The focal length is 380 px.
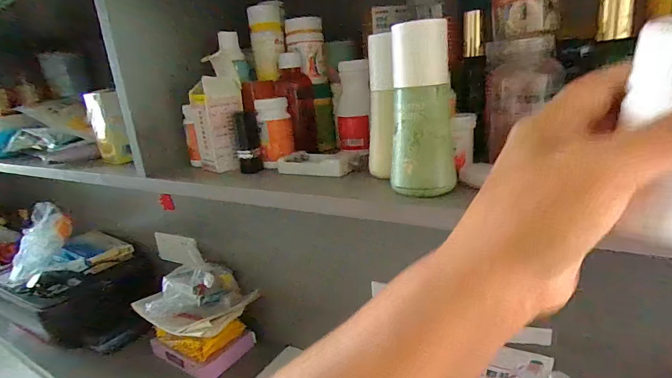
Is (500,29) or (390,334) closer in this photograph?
(390,334)

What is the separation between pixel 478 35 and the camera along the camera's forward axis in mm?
407

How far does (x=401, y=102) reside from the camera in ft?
0.992

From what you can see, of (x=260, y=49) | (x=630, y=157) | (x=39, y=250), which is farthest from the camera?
(x=39, y=250)

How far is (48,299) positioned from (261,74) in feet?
3.298

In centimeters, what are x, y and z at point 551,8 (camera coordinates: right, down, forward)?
(19.6, -16.4, 34.1)

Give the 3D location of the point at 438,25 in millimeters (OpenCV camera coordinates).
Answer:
(77, -123, 283)

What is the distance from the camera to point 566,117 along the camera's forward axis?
176mm

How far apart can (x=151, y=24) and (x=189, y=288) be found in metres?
0.635

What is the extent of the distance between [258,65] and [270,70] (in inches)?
0.71

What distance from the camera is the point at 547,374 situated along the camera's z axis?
569 mm

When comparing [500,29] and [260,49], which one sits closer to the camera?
[500,29]

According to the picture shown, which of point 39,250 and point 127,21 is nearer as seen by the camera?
point 127,21

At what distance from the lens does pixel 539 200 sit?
15.3 cm

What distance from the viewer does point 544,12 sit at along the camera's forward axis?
1.113 feet

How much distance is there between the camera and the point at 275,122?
0.451 m

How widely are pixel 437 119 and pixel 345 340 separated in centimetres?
18.2

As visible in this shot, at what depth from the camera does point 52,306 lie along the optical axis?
1083 mm

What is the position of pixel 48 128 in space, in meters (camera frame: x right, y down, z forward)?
(-0.543, -0.114, 0.707)

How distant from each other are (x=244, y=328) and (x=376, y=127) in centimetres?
77.0

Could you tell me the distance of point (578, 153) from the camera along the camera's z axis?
15.1 cm

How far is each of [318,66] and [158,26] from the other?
22.1 cm

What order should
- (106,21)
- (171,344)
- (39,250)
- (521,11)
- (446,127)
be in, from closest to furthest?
(446,127) < (521,11) < (106,21) < (171,344) < (39,250)
